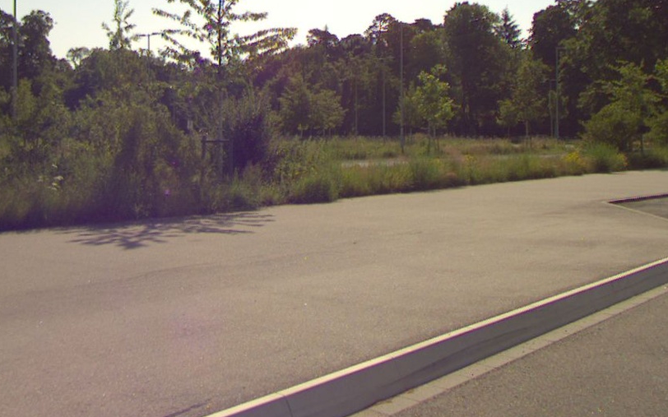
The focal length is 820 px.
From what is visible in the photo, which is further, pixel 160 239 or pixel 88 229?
pixel 88 229

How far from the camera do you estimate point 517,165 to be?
2498 cm

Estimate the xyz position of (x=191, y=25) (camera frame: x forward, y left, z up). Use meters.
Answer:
(16.08, 2.87, 3.54)

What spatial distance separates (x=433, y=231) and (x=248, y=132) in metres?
7.93

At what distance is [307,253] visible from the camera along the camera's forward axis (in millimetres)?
9112

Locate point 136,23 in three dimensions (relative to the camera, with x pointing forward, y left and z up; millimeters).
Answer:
(36615, 9164, 8246)

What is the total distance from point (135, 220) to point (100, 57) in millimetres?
25742

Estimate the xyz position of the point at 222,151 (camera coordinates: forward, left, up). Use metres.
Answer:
(16.97, 2.34, 1.12)

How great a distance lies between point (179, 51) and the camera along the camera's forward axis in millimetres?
16742

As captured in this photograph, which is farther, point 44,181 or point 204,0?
point 204,0

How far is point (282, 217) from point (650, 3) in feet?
225

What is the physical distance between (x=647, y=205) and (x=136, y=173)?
9914 millimetres

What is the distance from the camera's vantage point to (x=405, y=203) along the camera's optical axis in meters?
16.4

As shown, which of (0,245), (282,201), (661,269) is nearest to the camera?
(661,269)

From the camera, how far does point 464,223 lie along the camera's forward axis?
1261cm

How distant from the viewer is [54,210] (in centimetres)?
1200

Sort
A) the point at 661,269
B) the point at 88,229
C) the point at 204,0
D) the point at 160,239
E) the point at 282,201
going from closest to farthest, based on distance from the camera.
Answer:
the point at 661,269
the point at 160,239
the point at 88,229
the point at 204,0
the point at 282,201

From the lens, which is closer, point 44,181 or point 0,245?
point 0,245

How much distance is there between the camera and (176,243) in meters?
9.94

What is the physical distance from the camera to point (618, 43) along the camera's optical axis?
74.9 metres

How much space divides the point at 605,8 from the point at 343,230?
71.8 m

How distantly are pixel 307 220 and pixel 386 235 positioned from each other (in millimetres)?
2283

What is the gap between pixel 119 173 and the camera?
12.9m
